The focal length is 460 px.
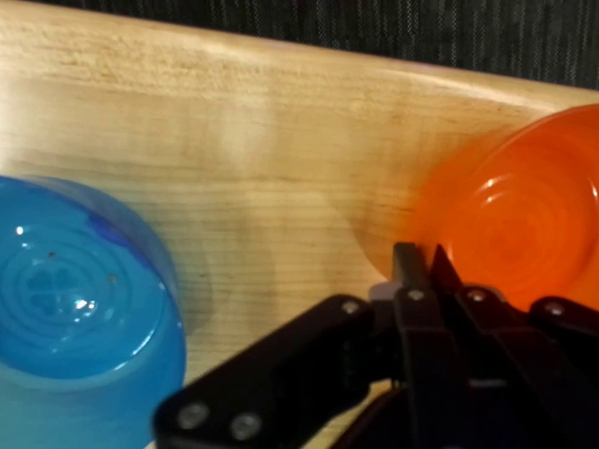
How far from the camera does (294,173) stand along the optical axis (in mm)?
187

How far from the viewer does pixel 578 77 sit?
3.756ft

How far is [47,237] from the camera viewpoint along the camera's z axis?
0.617 feet

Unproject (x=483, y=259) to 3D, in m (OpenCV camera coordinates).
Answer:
(0.082, 0.016, 0.198)

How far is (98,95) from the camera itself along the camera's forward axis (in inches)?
6.94

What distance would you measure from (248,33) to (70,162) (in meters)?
0.931

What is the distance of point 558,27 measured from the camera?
1.092 m

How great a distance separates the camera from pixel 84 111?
0.178 meters

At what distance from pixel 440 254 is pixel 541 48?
3.930ft

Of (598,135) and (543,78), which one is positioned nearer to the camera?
(598,135)

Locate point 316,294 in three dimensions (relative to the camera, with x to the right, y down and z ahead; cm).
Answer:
(0.8, 3.1, 20.6)

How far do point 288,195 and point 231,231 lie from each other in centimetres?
2.9

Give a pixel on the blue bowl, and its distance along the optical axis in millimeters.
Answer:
(57, 287), 195 millimeters

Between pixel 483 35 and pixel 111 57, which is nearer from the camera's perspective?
pixel 111 57

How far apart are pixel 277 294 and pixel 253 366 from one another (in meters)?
0.108

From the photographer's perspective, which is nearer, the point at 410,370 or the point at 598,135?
the point at 410,370

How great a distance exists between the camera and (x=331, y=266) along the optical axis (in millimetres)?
201

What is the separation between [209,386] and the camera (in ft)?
0.301
